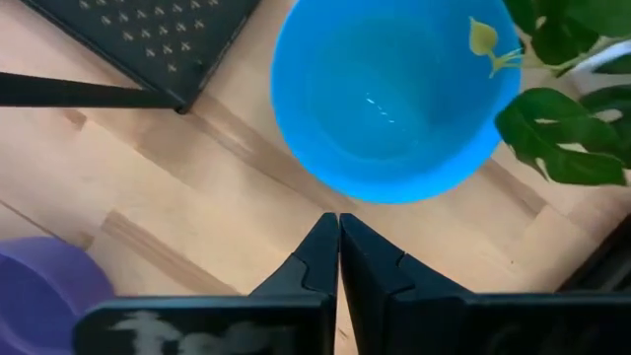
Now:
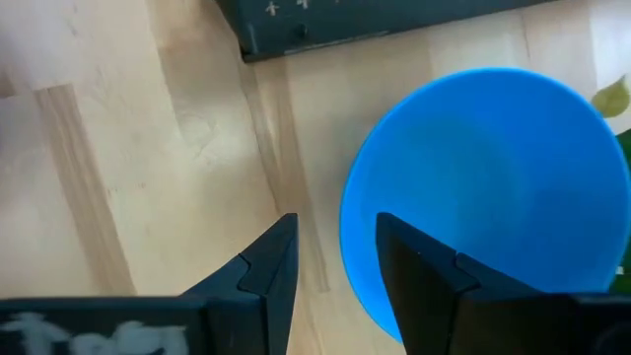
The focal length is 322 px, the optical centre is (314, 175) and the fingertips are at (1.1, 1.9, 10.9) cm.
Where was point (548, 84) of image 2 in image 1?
out of view
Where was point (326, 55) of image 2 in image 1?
[226, 65]
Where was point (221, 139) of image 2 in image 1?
[213, 169]
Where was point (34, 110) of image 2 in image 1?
[108, 238]
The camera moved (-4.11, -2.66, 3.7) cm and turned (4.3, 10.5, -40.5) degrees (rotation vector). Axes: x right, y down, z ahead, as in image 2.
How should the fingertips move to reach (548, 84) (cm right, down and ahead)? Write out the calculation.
Match in image 1: out of view, so can't triangulate
Depth ≈ 12.2 cm
Right of the camera = (x - centre x) * depth / focal length = (548 - 314) * 12.2 / 322 = 8.9 cm
Down from the camera = (y - centre y) * depth / focal length = (84 - 175) * 12.2 / 322 = -3.4 cm
From the fingertips = (right, down, depth) - fingertips = (8.9, -3.4, 12.2) - (1.1, 1.9, 10.9) = (7.8, -5.3, 1.3) cm
If I closed now, would that point be between the fingertips? no
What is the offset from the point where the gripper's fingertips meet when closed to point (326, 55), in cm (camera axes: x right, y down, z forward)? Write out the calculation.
Match in image 1: (226, 65)
Lens distortion: small
With the camera's turn undone = (226, 65) rotated by (-4.3, -10.5, 40.5) degrees = (256, 35)
Parallax in x = 256 - 326 = -70 px
Pixels from centre = 256 - 314 = -58 px
Depth = (focal length * move right - pixels from centre * move ahead) / parallax = (322 * (-4.11) - (-58) * 3.7) / (-70) = (-1323.42 - (-214.6)) / (-70) = -1108.82 / (-70) = 15.8 cm
Right of the camera = (x - centre x) * depth / focal length = (326 - 314) * 15.8 / 322 = 0.6 cm
Down from the camera = (y - centre y) * depth / focal length = (55 - 175) * 15.8 / 322 = -5.9 cm
From the fingertips = (right, down, depth) - fingertips = (0.6, -5.9, 15.8) - (1.1, 1.9, 10.9) = (-0.5, -7.8, 4.9) cm
If I closed now, would that point be between the fingertips? no
